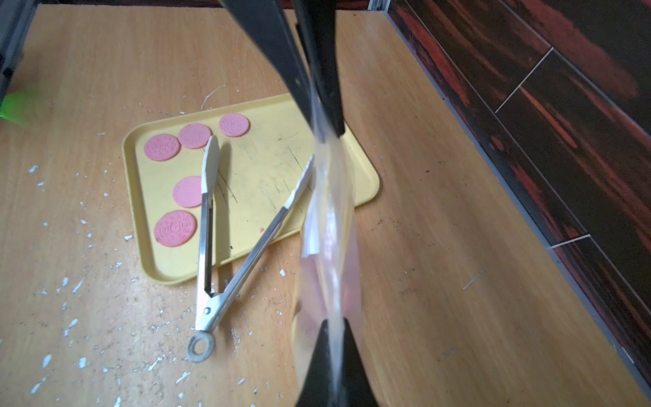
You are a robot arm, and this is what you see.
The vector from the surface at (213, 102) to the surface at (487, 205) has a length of four hundred sixty-eight millimetres.
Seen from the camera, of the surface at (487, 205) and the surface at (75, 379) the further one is the surface at (487, 205).
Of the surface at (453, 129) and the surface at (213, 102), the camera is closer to the surface at (213, 102).
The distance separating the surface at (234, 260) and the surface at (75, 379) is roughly one hundred fifty-six millimetres.
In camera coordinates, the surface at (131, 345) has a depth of two hundred nineteen millimetres.
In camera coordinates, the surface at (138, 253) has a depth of two hundred forty-three millimetres.
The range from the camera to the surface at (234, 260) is two hundred sixty-five millimetres.
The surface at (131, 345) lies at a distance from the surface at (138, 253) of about eighty-two millimetres.
